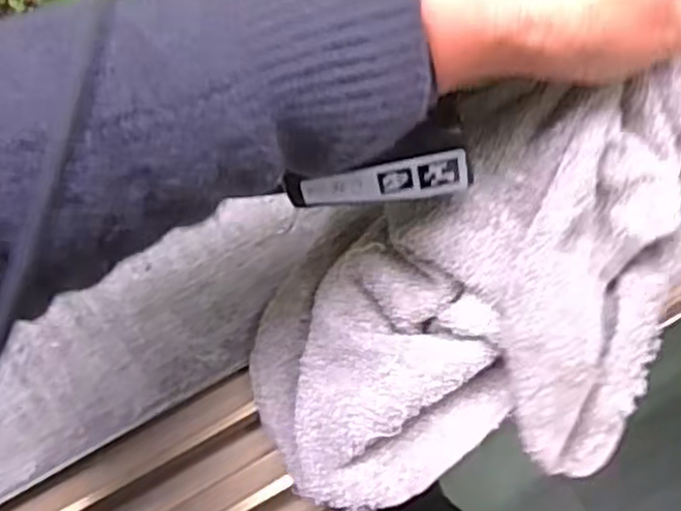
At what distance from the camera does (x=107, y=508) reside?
34.4 centimetres

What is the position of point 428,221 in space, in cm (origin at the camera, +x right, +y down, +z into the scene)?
(3.6, -1.5, 30.6)

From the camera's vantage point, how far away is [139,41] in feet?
0.65

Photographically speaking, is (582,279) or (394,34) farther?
(582,279)

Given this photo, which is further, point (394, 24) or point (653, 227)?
point (653, 227)

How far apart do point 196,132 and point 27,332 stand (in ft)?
0.65

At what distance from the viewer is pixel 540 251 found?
0.919ft

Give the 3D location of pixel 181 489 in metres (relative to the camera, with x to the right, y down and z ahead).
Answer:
(-0.072, 0.103, 0.348)

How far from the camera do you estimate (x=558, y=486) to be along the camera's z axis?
1.33m

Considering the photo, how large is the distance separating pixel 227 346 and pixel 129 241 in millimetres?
144

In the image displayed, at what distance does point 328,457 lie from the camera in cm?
31.4

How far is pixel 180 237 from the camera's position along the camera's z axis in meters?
0.36

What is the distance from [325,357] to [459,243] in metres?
0.07

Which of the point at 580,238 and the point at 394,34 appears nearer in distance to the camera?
the point at 394,34

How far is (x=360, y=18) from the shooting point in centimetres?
20.8

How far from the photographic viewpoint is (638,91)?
279 mm

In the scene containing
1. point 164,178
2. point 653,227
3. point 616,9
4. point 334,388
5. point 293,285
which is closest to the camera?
point 164,178

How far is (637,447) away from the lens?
4.245 ft

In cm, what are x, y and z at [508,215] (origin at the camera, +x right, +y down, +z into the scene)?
(6.6, -1.7, 29.8)

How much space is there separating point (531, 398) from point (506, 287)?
0.04m

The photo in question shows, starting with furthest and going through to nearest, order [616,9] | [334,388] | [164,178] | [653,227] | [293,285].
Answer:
[293,285] > [334,388] > [653,227] > [616,9] > [164,178]

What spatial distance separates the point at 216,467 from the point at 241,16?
0.22m

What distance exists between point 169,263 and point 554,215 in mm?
184
